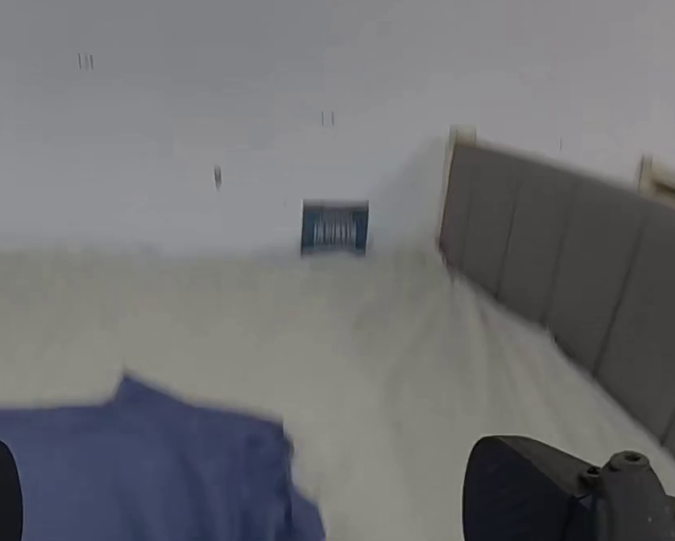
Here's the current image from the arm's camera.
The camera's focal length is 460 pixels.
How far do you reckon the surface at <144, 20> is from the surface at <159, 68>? approx 12.8 centimetres
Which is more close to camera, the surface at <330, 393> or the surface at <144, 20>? the surface at <330, 393>
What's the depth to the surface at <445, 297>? Depth: 91.8 centimetres.
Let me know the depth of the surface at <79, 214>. Close to 103.5 centimetres.
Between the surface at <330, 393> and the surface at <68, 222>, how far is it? Around 85.7 centimetres.
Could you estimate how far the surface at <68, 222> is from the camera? Somewhere near 103.3 centimetres.
